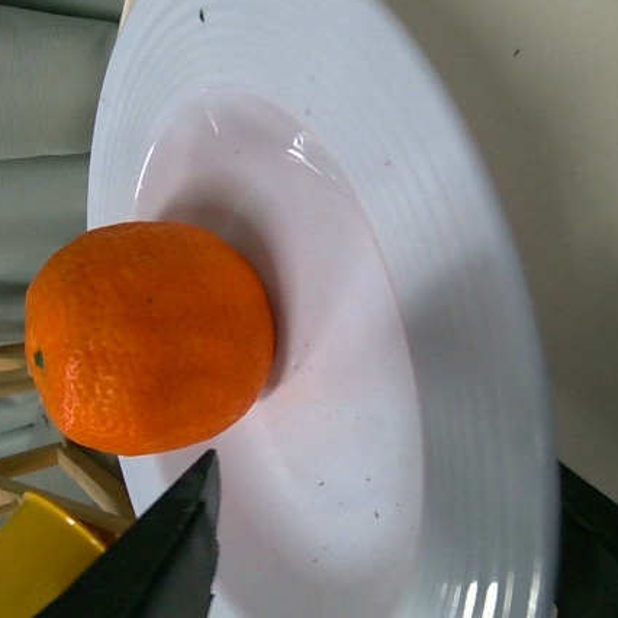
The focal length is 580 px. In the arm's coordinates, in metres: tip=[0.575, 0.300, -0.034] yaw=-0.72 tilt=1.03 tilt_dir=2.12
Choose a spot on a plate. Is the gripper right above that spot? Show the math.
Plate: at (431, 270)
Going straight down, the gripper lands at: (415, 448)
Offset right in the picture: about 0.005 m
Offset up in the picture: about 0.034 m
Picture right, in the arm's axes = (cos(yaw), sin(yaw)) = (cos(-0.72), sin(-0.72)) = (0.752, -0.659)
Picture up, in the arm's axes = (-sin(yaw), cos(yaw)) = (0.659, 0.752)
Move = offset right * picture right + offset up * picture up = 0.005 * (0.752, -0.659) + 0.034 * (0.659, 0.752) = (0.026, 0.022) m
Target = tip + move = (0.575, 0.300) + (0.026, 0.022) = (0.601, 0.322) m
Length of the move = sqrt(0.026^2 + 0.022^2) = 0.034 m
Lined up (within 0.02 m)? 0.034 >= 0.02, so no
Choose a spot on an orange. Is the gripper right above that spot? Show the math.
Orange: at (148, 335)
Going straight down, the gripper lands at: (415, 448)
Offset right in the picture: about -0.067 m
Offset up in the picture: about 0.009 m
Picture right, in the arm's axes = (cos(yaw), sin(yaw)) = (cos(-0.72), sin(-0.72)) = (0.752, -0.659)
Picture up, in the arm's axes = (-sin(yaw), cos(yaw)) = (0.659, 0.752)
Move = offset right * picture right + offset up * picture up = -0.067 * (0.752, -0.659) + 0.009 * (0.659, 0.752) = (-0.044, 0.051) m
Target = tip + move = (0.575, 0.300) + (-0.044, 0.051) = (0.531, 0.351) m
Length of the move = sqrt((-0.044)^2 + 0.051^2) = 0.067 m
Lined up (within 0.02 m)? 0.067 >= 0.02, so no
